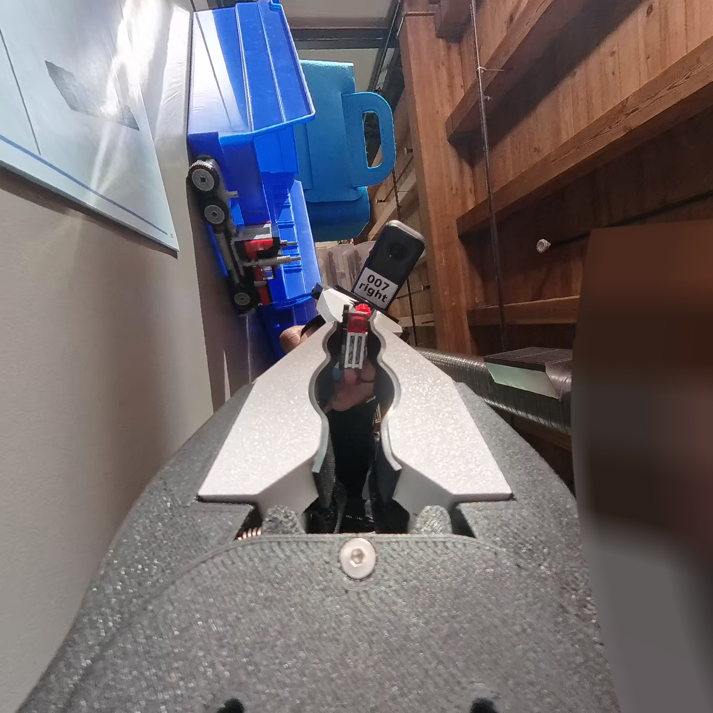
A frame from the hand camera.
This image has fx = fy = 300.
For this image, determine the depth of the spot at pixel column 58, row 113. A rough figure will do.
0.09 m

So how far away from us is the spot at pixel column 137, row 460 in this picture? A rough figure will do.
0.10 m

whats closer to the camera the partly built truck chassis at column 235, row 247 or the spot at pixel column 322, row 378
the spot at pixel column 322, row 378

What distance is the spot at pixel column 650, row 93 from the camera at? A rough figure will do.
1.79 m

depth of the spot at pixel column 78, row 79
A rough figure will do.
0.11 m

